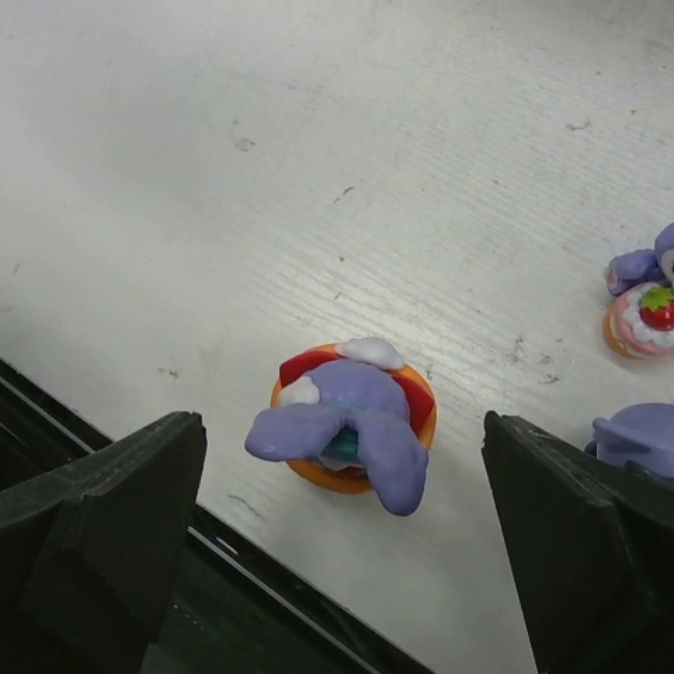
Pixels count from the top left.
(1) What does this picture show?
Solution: It shows a gripper's dark fingers on either side of a purple long-eared figurine on a whitish surface, with more purple toys at the right edge.
(2) Q: how far are the fingertips from the cake at [660, 319]? Reply in plain English.
Solution: Close to 116 millimetres.
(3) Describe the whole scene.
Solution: A purple figurine with two long, floppy ears sits on a round orange base on a scuffed, whitish surface, between two dark gripper fingers. At the right edge there are more purple figures partly out of view, one of them beside a small pink and white toy cake topped with a strawberry. A dark edge runs diagonally across the lower left.
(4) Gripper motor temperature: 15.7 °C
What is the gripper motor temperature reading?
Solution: The gripper motor temperature is 15.7 °C.
